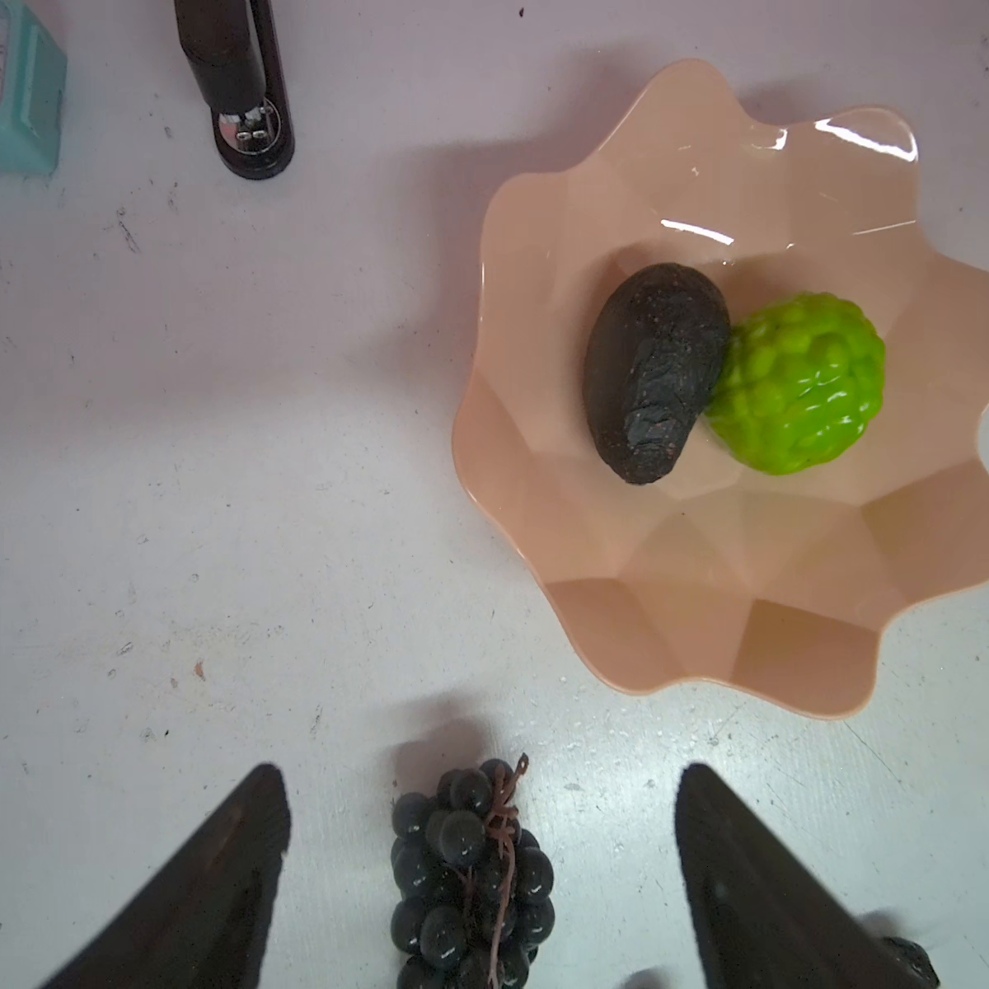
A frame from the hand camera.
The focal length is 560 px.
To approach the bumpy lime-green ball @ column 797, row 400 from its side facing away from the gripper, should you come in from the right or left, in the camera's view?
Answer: right
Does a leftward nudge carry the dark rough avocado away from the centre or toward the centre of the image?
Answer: toward the centre
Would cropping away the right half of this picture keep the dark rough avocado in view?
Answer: no
